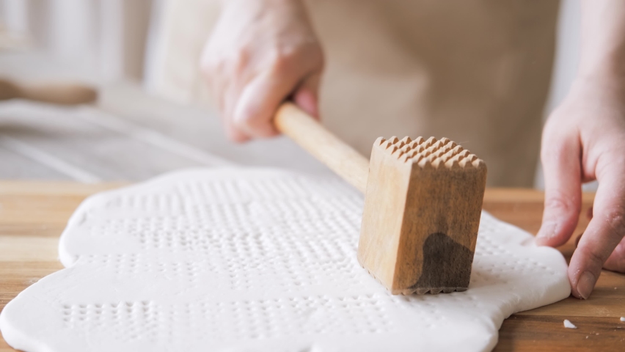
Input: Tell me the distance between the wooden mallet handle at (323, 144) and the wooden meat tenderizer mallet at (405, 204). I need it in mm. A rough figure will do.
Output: 140 mm
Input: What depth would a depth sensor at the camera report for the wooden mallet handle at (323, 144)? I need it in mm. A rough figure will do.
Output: 605 mm
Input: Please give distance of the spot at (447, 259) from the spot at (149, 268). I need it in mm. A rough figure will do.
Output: 174 mm
